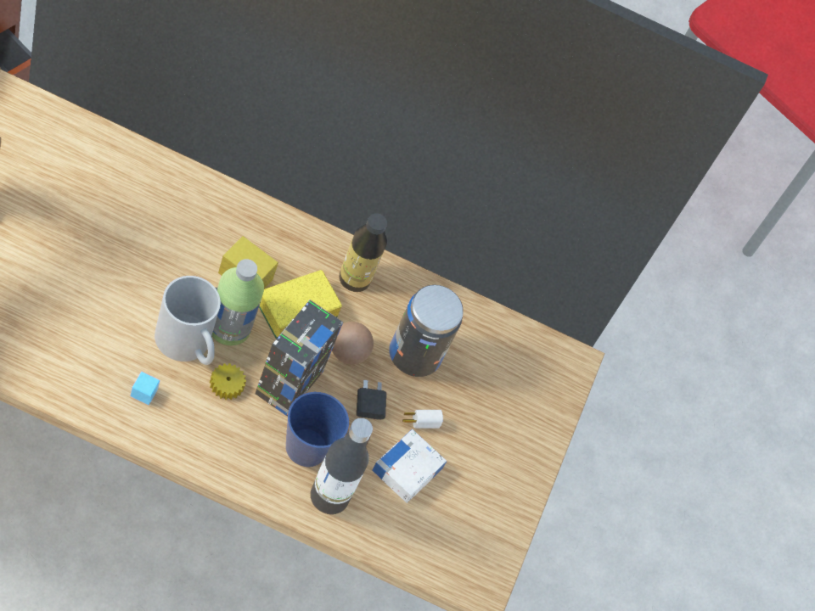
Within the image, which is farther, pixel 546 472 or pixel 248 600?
pixel 248 600

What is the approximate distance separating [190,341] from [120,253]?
0.22m

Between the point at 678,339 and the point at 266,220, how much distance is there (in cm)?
142.6

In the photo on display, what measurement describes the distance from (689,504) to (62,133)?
1642mm

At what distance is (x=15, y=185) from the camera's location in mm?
2898

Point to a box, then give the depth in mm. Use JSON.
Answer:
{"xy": [409, 466], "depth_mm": 2776}

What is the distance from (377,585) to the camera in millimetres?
3651

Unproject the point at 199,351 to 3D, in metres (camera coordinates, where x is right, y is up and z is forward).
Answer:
(-0.315, -0.070, 2.789)

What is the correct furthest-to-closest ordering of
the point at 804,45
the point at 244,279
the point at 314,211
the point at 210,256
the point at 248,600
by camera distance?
1. the point at 804,45
2. the point at 248,600
3. the point at 314,211
4. the point at 210,256
5. the point at 244,279

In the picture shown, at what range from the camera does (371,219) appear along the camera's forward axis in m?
2.81

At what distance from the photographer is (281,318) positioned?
9.326 feet

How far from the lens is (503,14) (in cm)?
275.9

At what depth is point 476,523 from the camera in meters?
2.79

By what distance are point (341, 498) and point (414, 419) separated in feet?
0.69

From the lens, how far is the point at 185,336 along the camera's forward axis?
274.4cm

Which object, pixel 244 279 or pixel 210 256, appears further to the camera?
pixel 210 256

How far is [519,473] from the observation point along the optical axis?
112.07 inches

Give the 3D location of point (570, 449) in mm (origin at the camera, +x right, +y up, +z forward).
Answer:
(344, -304, 3907)

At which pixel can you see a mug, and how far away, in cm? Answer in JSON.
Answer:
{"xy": [188, 320], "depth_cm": 284.3}
